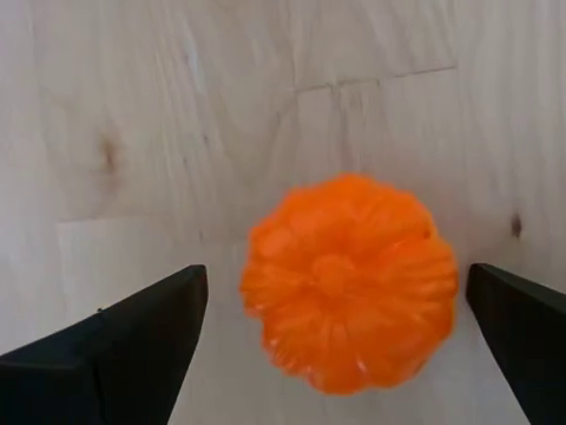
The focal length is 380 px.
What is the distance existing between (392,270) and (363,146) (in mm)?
45

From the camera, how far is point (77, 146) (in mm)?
151

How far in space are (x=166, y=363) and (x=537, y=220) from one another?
11.0 cm

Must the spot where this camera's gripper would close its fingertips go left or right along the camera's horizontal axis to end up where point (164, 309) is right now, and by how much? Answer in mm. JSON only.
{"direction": "left", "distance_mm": 40}

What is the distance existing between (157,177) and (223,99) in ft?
0.124

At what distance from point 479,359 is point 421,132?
74 millimetres

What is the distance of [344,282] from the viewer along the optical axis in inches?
3.92

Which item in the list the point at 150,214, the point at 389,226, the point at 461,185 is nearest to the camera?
the point at 389,226

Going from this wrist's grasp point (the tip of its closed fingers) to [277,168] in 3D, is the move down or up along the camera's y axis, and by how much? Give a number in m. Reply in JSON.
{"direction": "up", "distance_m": 0.034}

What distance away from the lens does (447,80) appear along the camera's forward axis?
11.6cm

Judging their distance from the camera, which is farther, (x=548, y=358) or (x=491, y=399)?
(x=491, y=399)

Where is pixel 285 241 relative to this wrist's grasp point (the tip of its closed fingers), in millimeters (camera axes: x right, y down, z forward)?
(-15, -11, -6)

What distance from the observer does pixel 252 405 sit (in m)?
0.139

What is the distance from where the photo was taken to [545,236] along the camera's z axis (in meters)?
0.111

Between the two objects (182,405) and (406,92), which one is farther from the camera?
(182,405)

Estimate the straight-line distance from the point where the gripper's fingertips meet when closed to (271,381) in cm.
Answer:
5.4

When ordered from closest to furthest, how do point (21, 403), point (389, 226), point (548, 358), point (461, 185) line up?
point (21, 403)
point (548, 358)
point (389, 226)
point (461, 185)

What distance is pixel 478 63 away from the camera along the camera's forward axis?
113 millimetres

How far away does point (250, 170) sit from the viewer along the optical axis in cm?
13.4

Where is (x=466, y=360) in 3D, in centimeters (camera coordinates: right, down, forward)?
(5.9, 4.8, 11.9)

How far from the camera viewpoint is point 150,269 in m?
0.146

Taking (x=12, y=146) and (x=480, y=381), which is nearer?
(x=480, y=381)

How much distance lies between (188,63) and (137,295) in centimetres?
8.9

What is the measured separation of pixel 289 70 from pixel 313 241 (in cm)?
6.2

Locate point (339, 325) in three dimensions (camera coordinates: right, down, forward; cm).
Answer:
(1.5, 3.0, 10.1)

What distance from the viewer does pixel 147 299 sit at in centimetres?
8.1

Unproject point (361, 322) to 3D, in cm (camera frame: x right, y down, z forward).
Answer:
(2.1, 2.9, 10.0)
